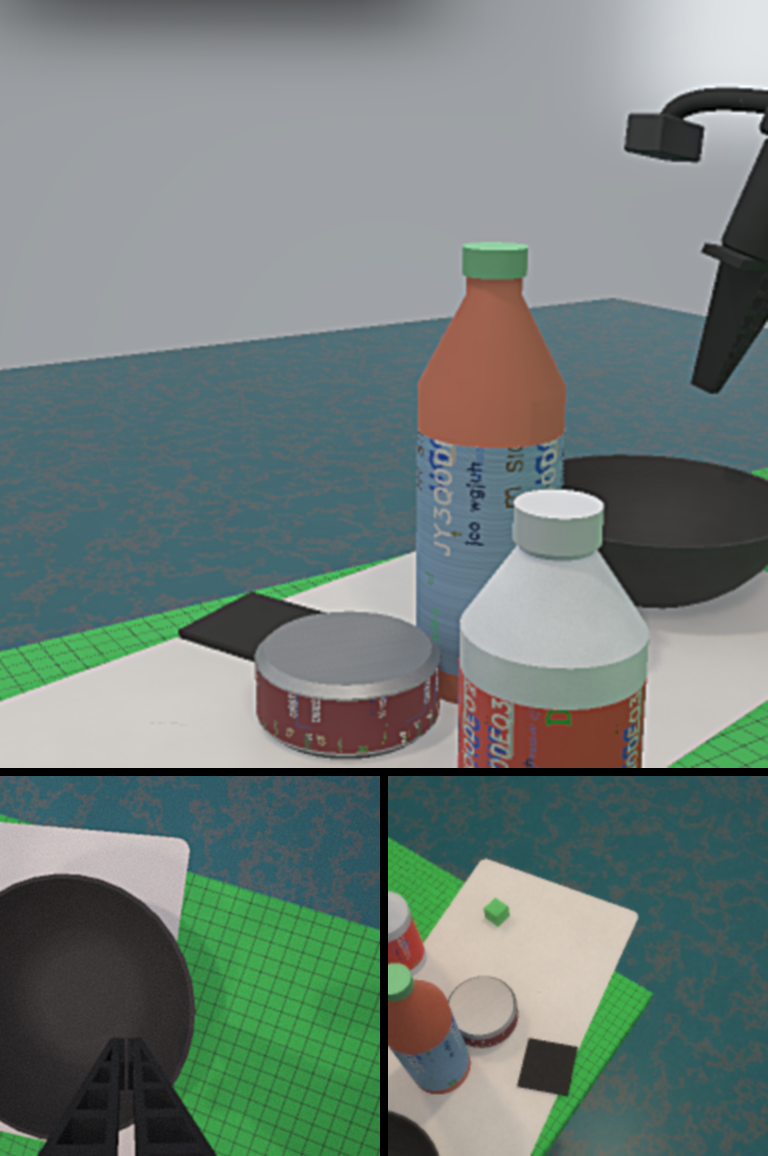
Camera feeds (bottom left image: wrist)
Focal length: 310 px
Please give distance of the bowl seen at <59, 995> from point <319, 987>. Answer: Approximately 194 millimetres.
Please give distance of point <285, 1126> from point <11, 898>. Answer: Approximately 253 millimetres.
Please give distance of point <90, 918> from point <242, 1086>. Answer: Approximately 168 millimetres.
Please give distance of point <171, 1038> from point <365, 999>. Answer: Approximately 143 millimetres.
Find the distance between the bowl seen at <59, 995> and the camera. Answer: Approximately 234 millimetres.
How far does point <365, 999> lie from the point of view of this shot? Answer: Close to 252 millimetres.
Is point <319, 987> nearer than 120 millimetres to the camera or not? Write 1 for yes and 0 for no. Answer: 0
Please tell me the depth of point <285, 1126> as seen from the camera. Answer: Close to 255 millimetres.
